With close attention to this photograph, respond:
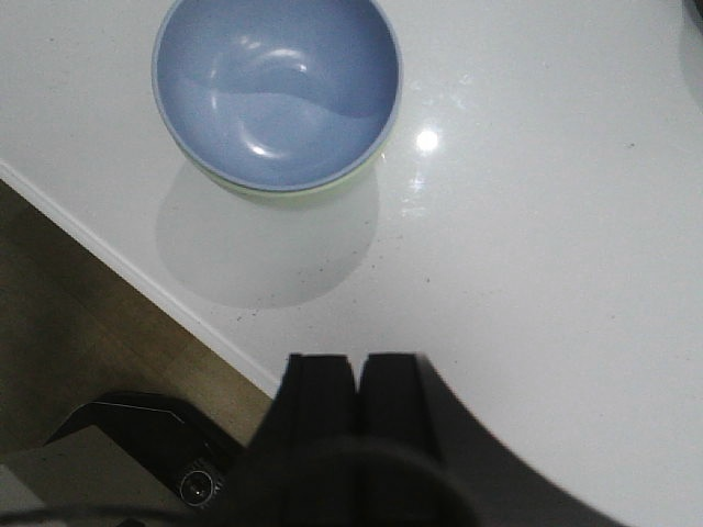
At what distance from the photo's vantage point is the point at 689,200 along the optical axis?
350mm

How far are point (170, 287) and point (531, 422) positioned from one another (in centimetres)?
22.3

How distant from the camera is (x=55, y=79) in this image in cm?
38.3

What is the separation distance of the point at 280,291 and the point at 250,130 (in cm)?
10.6

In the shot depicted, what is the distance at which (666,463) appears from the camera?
0.29 metres

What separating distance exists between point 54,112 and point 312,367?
0.35 meters

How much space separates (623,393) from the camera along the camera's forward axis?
1.010 feet

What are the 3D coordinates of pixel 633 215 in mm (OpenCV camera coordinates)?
(181, -22, 346)

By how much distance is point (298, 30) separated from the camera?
0.34 m

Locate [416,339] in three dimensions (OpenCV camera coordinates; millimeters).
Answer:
(41, 52, 319)

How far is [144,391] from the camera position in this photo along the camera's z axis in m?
1.01

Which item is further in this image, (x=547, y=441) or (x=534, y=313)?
(x=534, y=313)

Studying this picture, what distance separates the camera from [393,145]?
36.5 cm

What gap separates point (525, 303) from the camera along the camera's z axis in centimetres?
32.6

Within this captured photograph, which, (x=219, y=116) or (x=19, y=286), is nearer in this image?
(x=219, y=116)

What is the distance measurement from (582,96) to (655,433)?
0.22 m

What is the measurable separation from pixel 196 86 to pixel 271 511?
293 mm

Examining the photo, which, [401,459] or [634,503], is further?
[634,503]

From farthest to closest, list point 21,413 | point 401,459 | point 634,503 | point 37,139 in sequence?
point 21,413, point 37,139, point 634,503, point 401,459

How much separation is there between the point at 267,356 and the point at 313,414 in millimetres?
229

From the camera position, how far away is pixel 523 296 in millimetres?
328

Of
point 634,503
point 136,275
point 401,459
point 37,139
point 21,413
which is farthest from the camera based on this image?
point 21,413

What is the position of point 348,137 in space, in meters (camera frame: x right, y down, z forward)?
(0.001, -0.070, 0.336)
